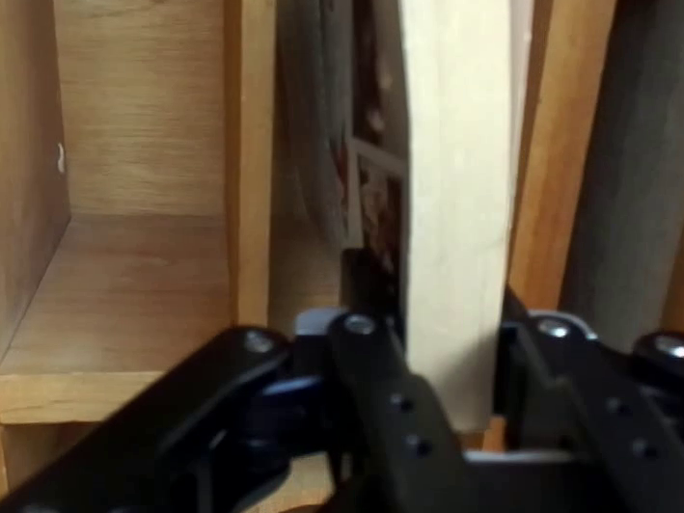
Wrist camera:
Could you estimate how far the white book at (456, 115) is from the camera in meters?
0.122m
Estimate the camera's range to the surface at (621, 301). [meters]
0.243m
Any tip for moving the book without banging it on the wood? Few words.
pull straight out, clear of the dividers
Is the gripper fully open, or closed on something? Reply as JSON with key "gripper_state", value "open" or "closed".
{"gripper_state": "closed"}
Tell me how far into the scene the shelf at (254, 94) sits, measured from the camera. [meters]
0.191m
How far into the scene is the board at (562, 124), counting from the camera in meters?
0.210m
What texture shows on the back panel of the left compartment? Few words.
light brown wood grain
